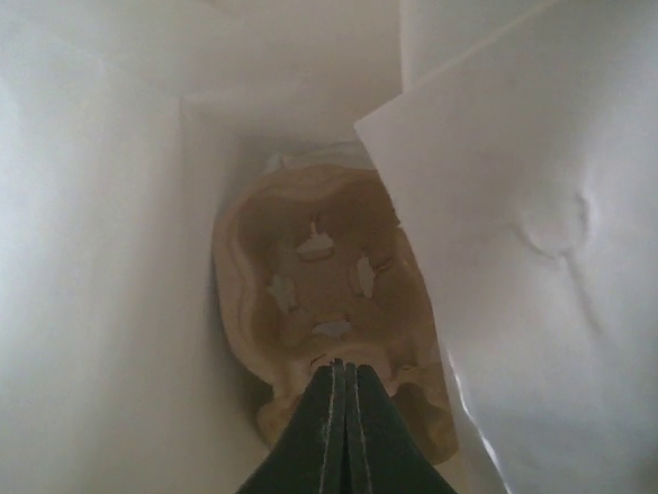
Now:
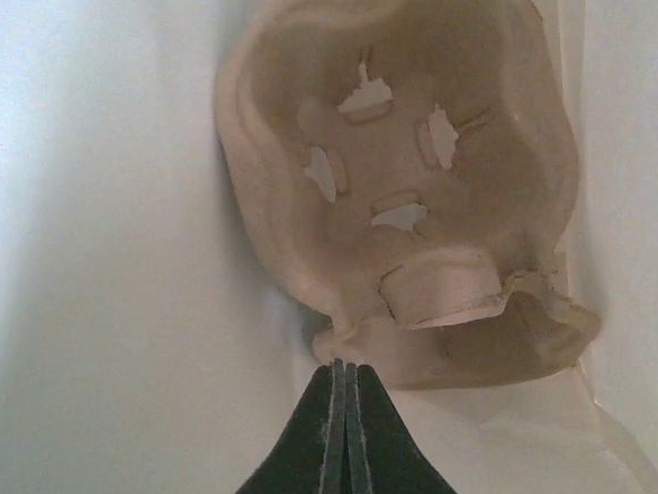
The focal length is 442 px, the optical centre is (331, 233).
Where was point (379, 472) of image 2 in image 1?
on the gripper
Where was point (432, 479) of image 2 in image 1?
on the gripper
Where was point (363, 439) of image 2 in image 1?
on the gripper
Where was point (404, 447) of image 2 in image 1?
on the gripper
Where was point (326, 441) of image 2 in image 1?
on the gripper
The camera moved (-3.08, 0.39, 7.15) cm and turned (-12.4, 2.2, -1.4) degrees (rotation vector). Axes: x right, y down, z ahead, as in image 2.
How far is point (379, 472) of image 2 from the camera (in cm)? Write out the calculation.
In image 1: it moves with the camera, so can't triangulate
Estimated depth ≈ 5.7 cm
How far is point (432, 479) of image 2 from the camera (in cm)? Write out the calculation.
In image 1: it moves with the camera, so can't triangulate
Estimated depth ≈ 5.5 cm
